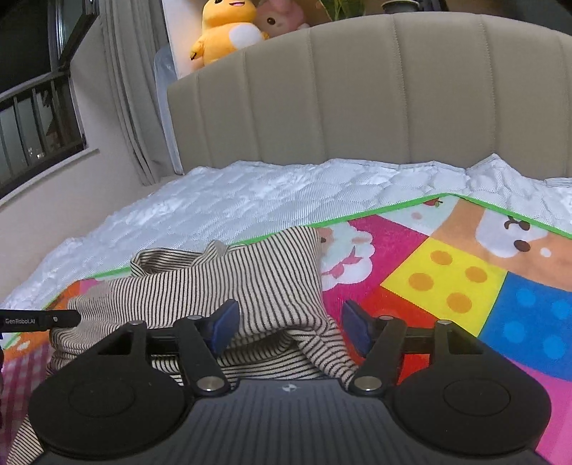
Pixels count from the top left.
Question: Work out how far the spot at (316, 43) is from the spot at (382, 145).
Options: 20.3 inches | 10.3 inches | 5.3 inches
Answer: 10.3 inches

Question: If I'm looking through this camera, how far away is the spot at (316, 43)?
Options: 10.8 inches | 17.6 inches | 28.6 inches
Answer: 17.6 inches

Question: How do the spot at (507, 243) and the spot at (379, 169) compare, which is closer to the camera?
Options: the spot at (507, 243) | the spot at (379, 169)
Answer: the spot at (507, 243)

